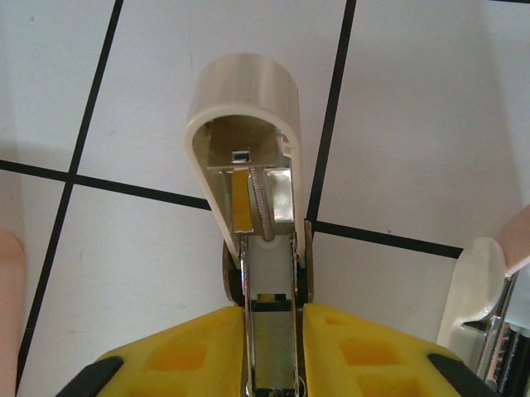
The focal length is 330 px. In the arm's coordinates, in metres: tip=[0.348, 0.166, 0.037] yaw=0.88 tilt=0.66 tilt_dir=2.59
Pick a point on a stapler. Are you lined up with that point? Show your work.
Stapler: at (277, 343)
Where the gripper would land, going straight down: (273, 319)
Error right in the picture ≈ 0.001 m
Error up in the picture ≈ -0.007 m
Picture right, in the arm's axes = (cos(yaw), sin(yaw)) = (cos(0.88), sin(0.88)) = (0.637, 0.771)
Picture up, in the arm's axes = (-sin(yaw), cos(yaw)) = (-0.771, 0.637)
Move = error right × picture right + error up × picture up = 0.001 × (0.637, 0.771) + (-0.007) × (-0.771, 0.637) = (0.006, -0.004) m
Goal = tip + move = (0.348, 0.166) + (0.006, -0.004) = (0.354, 0.162) m
Length of the move = √(0.006² + (-0.004)²) = 0.007 m
Lined up (within 0.02 m)? 0.007 < 0.02, so yes
